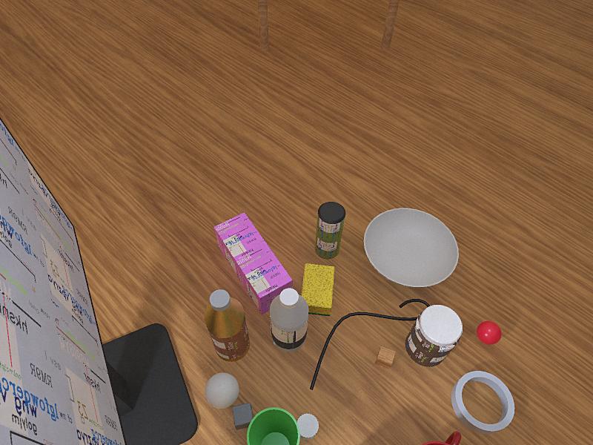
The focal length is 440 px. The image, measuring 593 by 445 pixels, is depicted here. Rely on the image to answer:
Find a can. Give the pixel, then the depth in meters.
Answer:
(329, 229), 0.833 meters

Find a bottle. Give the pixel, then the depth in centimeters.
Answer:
[227, 326], 68.2 centimeters

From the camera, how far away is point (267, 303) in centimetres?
82.4

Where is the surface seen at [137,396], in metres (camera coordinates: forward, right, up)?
(0.746, -0.270, -0.295)

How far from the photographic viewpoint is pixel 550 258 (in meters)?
0.933

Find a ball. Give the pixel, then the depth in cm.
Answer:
(222, 390), 71.0 cm

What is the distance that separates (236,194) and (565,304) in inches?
28.64

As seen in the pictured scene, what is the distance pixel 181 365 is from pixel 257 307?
171mm

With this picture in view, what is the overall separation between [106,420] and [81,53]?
119.7cm

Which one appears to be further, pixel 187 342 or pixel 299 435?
pixel 187 342

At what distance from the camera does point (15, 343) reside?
363mm

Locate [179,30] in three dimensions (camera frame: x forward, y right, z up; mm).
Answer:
(1428, -380, 623)

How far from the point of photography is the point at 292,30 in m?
1.440

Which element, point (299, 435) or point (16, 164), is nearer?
point (16, 164)

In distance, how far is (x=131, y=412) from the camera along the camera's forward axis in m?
0.731

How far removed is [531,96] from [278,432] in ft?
3.698

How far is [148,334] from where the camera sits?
811mm

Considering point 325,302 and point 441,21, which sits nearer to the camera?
point 325,302

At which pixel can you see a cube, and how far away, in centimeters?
(242, 415), 71.1 centimeters

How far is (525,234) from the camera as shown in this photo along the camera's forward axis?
96.9cm

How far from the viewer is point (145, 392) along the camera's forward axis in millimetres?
750
